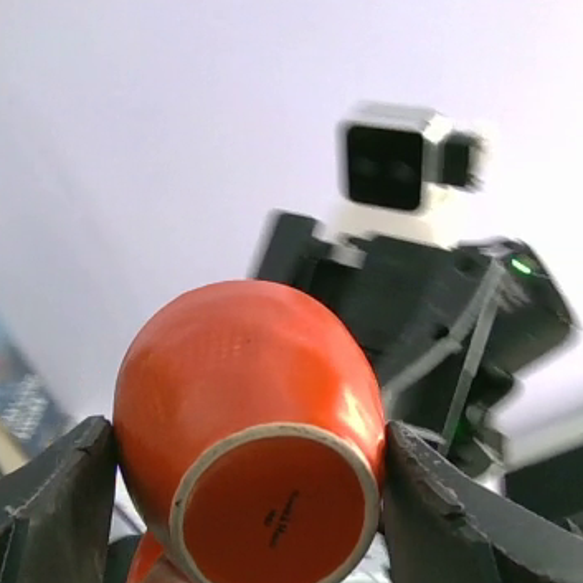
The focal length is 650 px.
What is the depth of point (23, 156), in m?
0.674
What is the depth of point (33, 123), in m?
0.662
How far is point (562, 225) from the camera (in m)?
0.756
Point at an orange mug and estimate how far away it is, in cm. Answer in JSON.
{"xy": [250, 413], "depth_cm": 11.6}
